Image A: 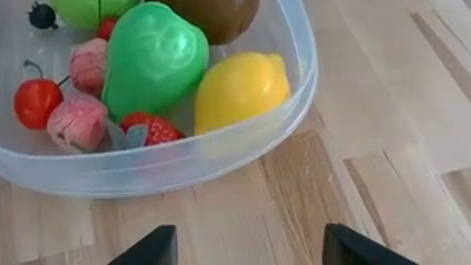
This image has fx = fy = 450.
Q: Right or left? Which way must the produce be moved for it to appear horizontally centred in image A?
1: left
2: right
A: 2
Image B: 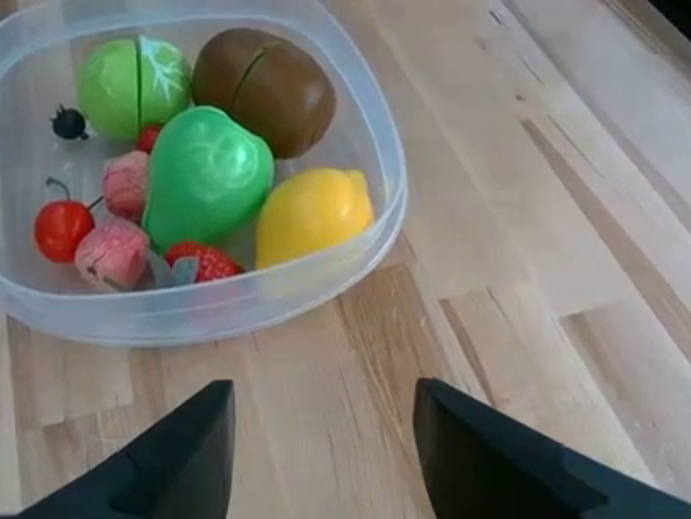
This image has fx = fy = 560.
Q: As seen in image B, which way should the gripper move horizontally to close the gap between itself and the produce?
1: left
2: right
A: 1
